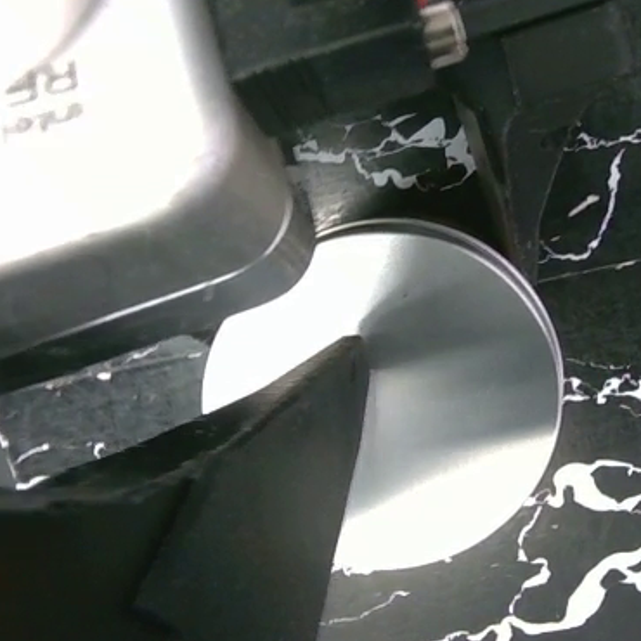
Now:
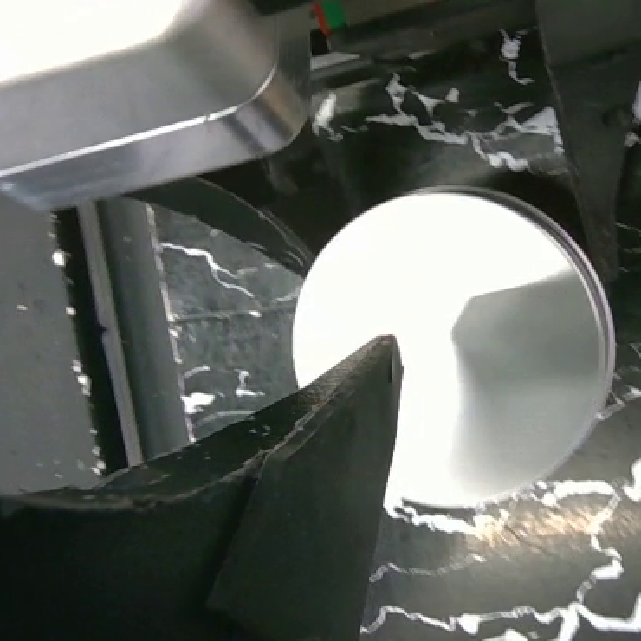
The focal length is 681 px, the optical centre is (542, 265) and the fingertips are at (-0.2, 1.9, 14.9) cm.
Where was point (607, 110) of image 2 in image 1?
[547, 134]
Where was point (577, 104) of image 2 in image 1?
[523, 133]
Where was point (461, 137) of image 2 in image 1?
[339, 156]
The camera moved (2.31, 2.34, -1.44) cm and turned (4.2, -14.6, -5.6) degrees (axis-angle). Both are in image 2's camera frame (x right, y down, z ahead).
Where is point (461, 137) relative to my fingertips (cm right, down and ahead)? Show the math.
In image 1: (339, 156)
Lens distortion: small
With the camera's turn undone = (339, 156) rotated by (-4.2, 14.6, 5.6) degrees = (528, 200)
Parallax in x = 528 - 461 = 67 px
Pixels from centre = 528 - 542 = -14 px
Depth = (focal length * move right - pixels from centre * move ahead) / parallax = (681 * 2.31 - (-14) * (-1.44)) / 67 = (1573.11 - 20.16) / 67 = 1552.95 / 67 = 23.2 cm
Right of the camera = (x - centre x) * depth / focal length = (461 - 542) * 23.2 / 681 = -2.8 cm
Down from the camera = (y - centre y) * depth / focal length = (137 - 265) * 23.2 / 681 = -4.4 cm
From the fingertips = (right, down, depth) - fingertips = (-2.8, -4.4, 23.2) - (-0.2, 1.9, 14.9) = (-2.6, -6.3, 8.3) cm
Is that point where the fingertips would close? no
